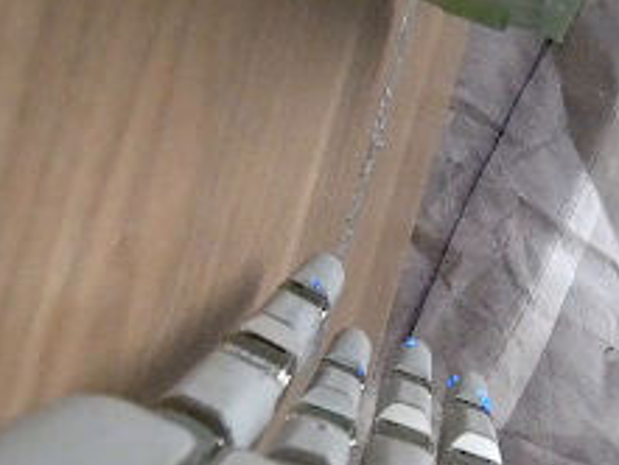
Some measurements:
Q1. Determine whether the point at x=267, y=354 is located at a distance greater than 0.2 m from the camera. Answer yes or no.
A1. No.

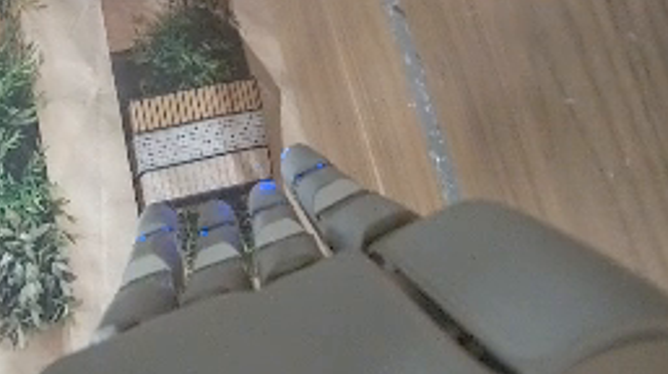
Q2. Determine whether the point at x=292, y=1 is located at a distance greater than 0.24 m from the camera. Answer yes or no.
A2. Yes.

